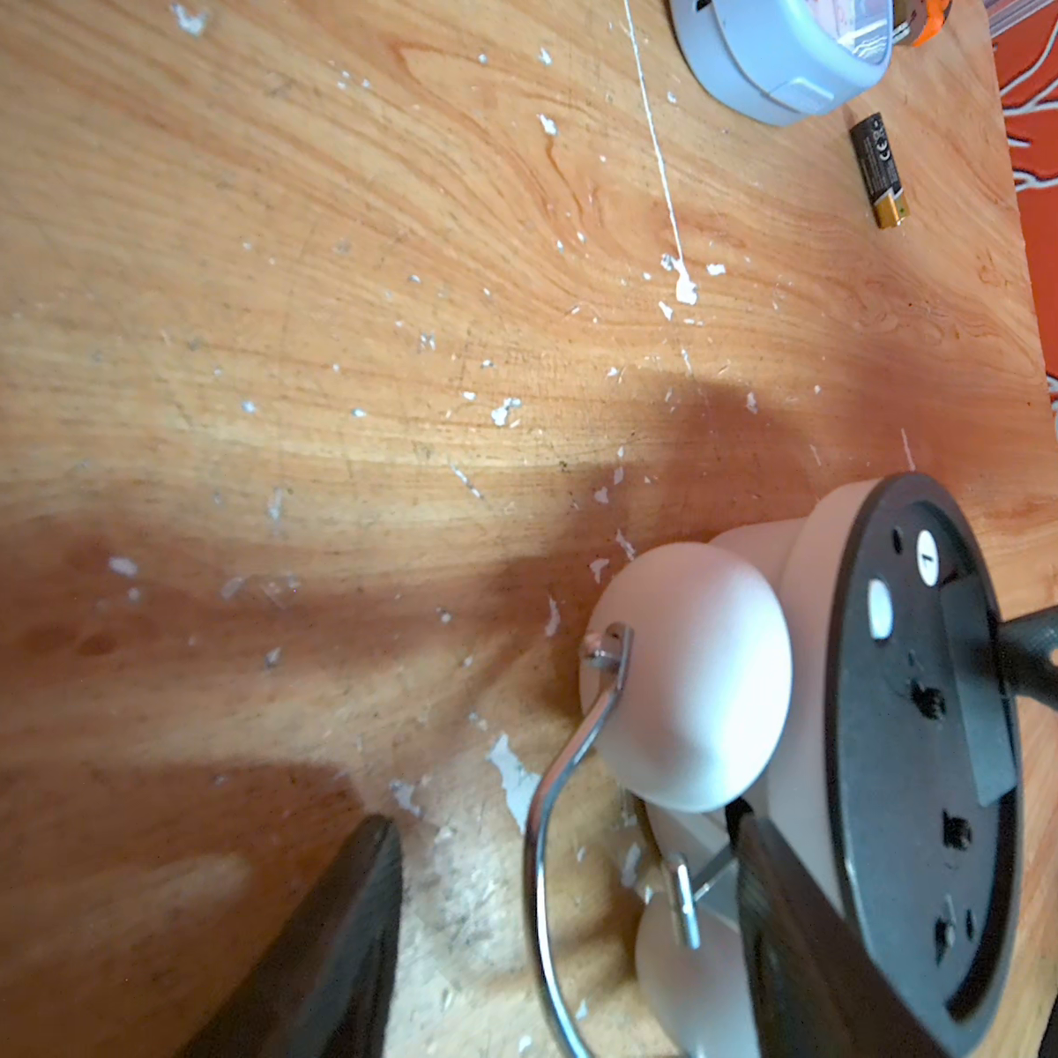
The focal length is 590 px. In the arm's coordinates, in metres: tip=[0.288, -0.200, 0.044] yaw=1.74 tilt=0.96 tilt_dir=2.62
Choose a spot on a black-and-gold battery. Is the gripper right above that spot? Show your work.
Black-and-gold battery: at (871, 141)
Where the gripper would land: (487, 813)
Gap right in the image ~ 0.197 m
Gap up in the image ~ 0.255 m
Image right, in the arm's axes = (cos(yaw), sin(yaw)) = (cos(1.74), sin(1.74)) = (-0.168, 0.986)
Image up, in the arm's axes = (-sin(yaw), cos(yaw)) = (-0.986, -0.168)
Move = gap right * image right + gap up * image up = 0.197 * (-0.168, 0.986) + 0.255 * (-0.986, -0.168) = (-0.285, 0.151) m
Goal = tip + move = (0.288, -0.200) + (-0.285, 0.151) = (0.003, -0.049) m
Distance to move = sqrt((-0.285)**2 + 0.151**2) = 0.323 m
Lined up (within 0.02 m)? 0.323 >= 0.02, so no
